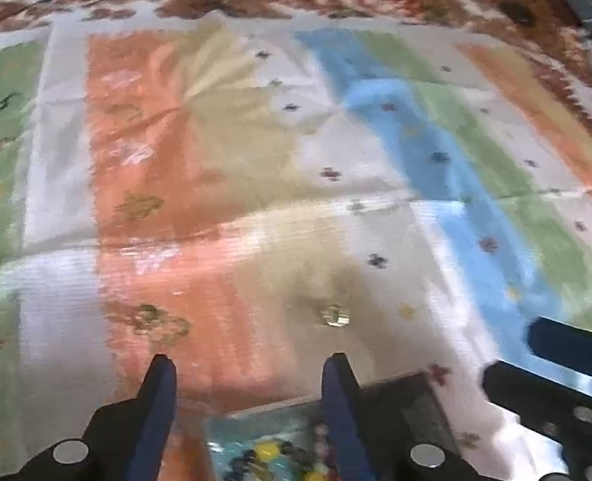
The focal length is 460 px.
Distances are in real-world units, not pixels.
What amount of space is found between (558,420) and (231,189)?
13.24 inches

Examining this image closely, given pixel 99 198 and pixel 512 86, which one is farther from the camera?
pixel 512 86

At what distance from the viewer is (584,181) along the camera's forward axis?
0.59m

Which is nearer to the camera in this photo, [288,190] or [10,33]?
[288,190]

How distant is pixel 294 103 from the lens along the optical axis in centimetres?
52.5

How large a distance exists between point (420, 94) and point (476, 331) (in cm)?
37.5

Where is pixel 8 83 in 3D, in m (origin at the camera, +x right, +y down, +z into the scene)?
(-0.342, -0.196, 0.457)

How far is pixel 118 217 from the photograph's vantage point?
0.37 metres

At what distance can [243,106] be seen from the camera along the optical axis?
50.5 centimetres

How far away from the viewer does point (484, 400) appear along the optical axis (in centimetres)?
31.7

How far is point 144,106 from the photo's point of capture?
47.1 centimetres

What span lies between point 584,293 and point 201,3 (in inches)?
27.14

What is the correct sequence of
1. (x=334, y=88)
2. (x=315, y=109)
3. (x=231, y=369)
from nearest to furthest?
(x=231, y=369) → (x=315, y=109) → (x=334, y=88)

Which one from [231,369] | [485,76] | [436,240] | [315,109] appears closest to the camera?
[231,369]

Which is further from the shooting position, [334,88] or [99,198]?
[334,88]

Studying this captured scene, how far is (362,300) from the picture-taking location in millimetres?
371

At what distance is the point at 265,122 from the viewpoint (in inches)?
19.34

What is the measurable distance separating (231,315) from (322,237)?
110 mm

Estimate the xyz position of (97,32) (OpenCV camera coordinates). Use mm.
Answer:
(-271, -297, 558)

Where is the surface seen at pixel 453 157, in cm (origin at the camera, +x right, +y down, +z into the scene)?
(18.6, -9.7, 51.3)

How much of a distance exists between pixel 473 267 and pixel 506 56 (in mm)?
618

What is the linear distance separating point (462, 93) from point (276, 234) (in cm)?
44.3

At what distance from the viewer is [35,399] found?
9.96 inches
